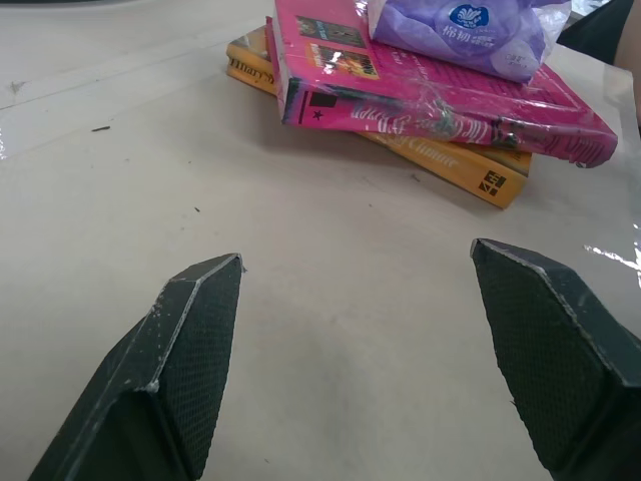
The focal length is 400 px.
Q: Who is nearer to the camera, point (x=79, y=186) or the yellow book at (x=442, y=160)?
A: point (x=79, y=186)
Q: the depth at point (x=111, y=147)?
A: 20.5cm
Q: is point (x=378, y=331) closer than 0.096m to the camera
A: no
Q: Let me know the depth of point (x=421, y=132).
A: 23.8cm
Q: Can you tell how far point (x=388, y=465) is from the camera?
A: 12.4cm
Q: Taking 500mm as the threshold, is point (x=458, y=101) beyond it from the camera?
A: no
